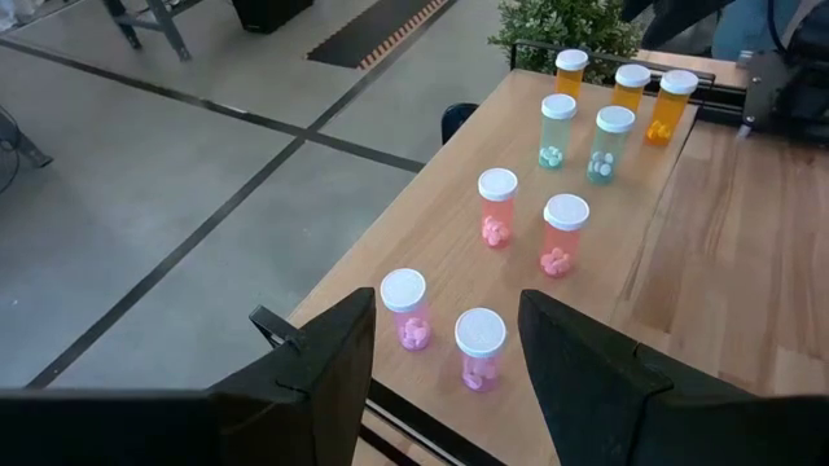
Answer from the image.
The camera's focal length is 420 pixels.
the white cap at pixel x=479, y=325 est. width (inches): 1
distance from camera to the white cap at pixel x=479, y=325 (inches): 9
